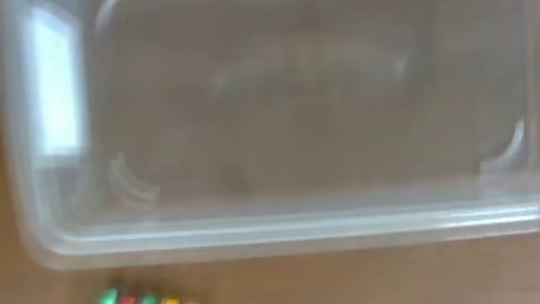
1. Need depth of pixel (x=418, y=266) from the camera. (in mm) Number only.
341
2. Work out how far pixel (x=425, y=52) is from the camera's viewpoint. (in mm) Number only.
347
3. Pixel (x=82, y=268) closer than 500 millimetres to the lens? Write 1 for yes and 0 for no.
1
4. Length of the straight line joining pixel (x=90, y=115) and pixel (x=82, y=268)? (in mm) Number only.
107
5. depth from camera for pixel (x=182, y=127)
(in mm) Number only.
335
